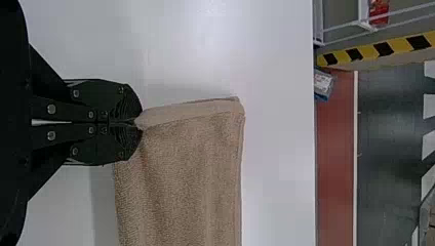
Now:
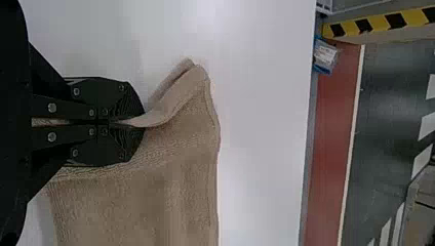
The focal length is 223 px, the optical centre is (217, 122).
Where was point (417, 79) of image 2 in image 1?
[411, 99]
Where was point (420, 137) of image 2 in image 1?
[423, 157]
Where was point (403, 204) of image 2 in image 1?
[417, 228]
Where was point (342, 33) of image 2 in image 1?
[334, 61]
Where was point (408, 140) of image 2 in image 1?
[412, 160]
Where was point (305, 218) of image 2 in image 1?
out of view
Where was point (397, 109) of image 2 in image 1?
[396, 129]
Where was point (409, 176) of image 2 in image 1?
[419, 197]
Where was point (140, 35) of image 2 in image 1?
[173, 96]
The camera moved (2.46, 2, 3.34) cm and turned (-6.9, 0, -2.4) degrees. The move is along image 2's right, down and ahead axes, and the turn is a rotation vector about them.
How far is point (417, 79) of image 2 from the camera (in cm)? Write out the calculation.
In image 1: (411, 99)
Lens distortion: small
Without the rotation = (411, 99) rotated by (6.9, 0, 2.4) degrees = (416, 80)
Shift in x = 416 - 417 = -1 px, too small to triangulate
Depth by eye ≈ 412.8 cm
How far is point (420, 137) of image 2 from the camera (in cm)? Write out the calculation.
In image 1: (423, 157)
Lens distortion: small
Without the rotation = (423, 157) rotated by (6.9, 0, 2.4) degrees = (419, 138)
Shift in x = 419 - 420 = -1 px, too small to triangulate
Depth by eye ≈ 506.1 cm
